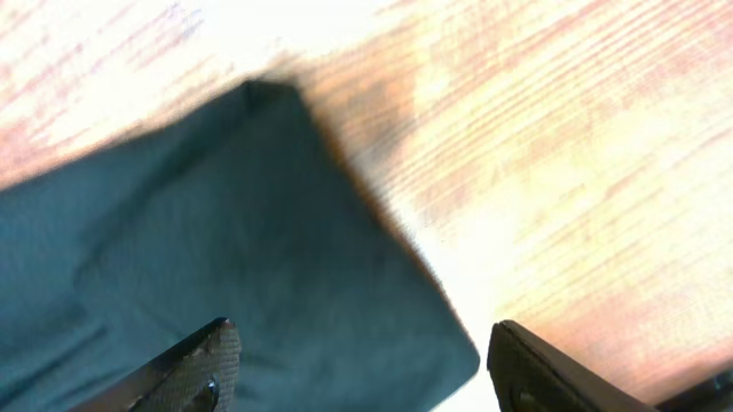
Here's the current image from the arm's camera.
L/R offset to the dark fabric @ (204,223) (m):
left: 0.076
